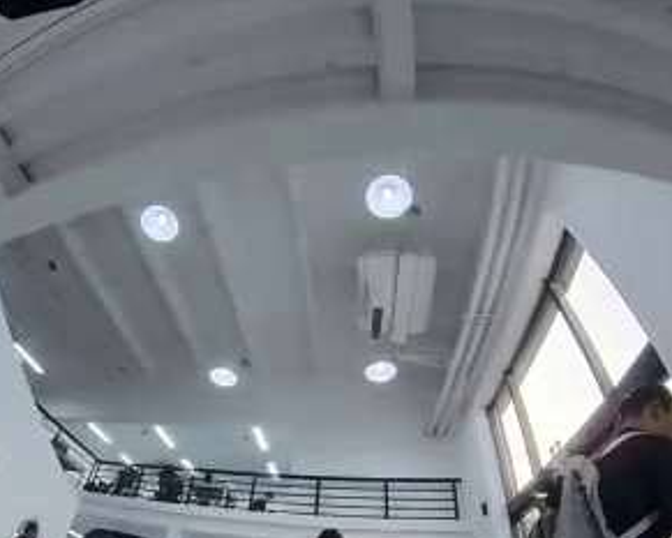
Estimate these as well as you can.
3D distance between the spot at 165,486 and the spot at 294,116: 7.80 m.
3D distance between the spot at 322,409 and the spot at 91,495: 5.74 m.
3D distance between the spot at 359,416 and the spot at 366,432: 0.38 m.
